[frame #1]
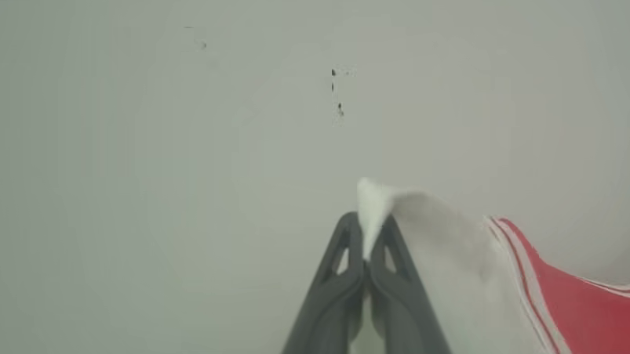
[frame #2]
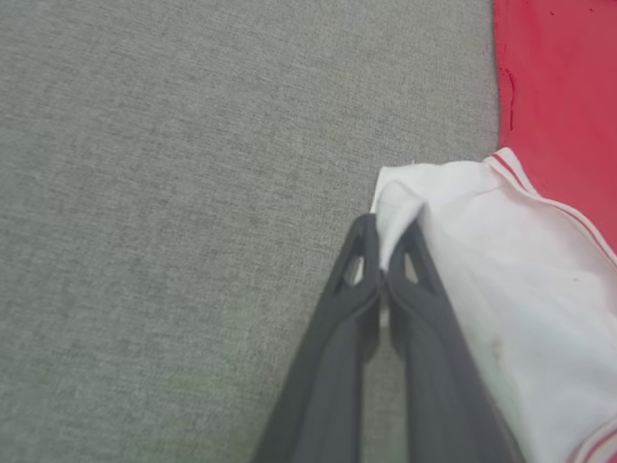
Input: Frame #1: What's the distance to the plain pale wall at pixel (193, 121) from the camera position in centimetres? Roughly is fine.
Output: roughly 33 cm
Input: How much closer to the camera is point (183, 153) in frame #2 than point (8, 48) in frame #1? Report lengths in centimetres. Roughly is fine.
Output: 12 cm
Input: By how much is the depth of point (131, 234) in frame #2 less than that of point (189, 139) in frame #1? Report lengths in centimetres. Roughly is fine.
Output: 17 cm
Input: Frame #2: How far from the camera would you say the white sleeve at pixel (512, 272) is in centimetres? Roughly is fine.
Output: roughly 16 cm
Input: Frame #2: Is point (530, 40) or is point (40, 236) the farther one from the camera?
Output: point (530, 40)
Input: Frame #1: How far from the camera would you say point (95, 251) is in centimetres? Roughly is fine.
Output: roughly 32 cm
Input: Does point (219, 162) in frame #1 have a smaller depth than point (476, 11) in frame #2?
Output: no
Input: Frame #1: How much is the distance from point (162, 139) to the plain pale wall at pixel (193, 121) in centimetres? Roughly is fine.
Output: roughly 3 cm
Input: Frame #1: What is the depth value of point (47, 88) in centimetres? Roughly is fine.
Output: roughly 31 cm
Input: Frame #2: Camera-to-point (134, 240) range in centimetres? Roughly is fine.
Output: roughly 16 cm
